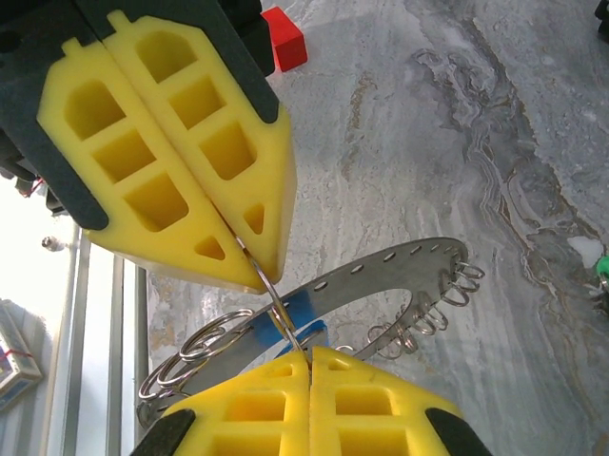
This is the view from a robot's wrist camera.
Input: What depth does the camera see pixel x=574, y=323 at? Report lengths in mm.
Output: 212 millimetres.
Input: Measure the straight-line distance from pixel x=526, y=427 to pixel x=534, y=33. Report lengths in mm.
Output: 327 millimetres.
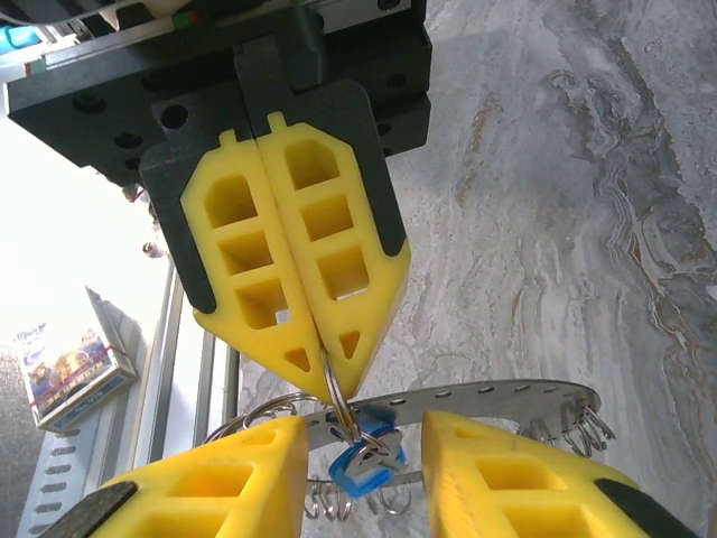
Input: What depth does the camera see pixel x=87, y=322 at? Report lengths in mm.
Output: 304 millimetres.
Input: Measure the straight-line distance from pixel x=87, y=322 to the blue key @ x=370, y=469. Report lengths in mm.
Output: 268 millimetres.
